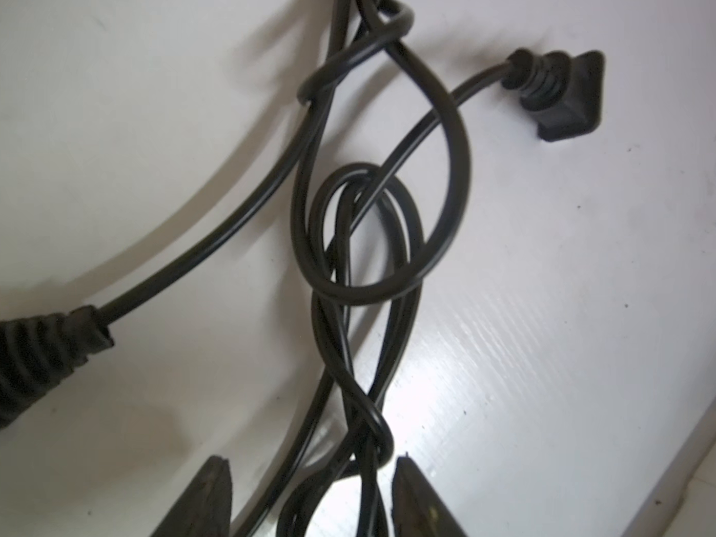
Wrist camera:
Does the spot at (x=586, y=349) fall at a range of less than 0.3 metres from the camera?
yes
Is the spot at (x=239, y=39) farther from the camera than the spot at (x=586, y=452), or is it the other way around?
spot at (x=586, y=452)
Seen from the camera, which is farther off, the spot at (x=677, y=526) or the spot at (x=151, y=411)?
spot at (x=677, y=526)
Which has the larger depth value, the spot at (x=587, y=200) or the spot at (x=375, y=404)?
spot at (x=587, y=200)
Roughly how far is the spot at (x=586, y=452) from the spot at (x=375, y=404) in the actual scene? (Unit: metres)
0.113
